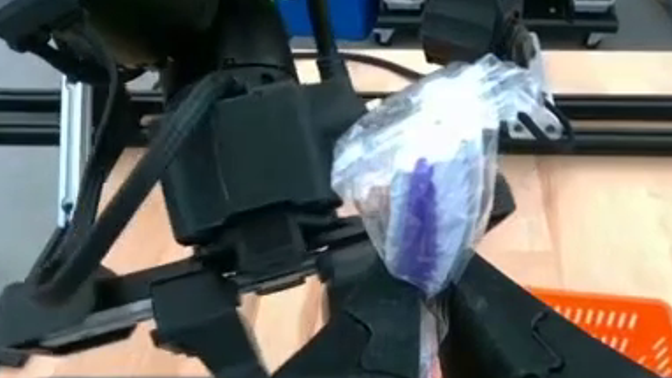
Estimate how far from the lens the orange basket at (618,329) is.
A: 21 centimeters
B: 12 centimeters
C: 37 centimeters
C
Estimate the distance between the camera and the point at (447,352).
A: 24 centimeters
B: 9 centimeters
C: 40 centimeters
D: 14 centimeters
B
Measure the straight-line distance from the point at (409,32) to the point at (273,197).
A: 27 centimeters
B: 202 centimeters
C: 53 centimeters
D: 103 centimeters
B
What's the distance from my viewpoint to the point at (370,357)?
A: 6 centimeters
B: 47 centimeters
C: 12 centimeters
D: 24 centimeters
A
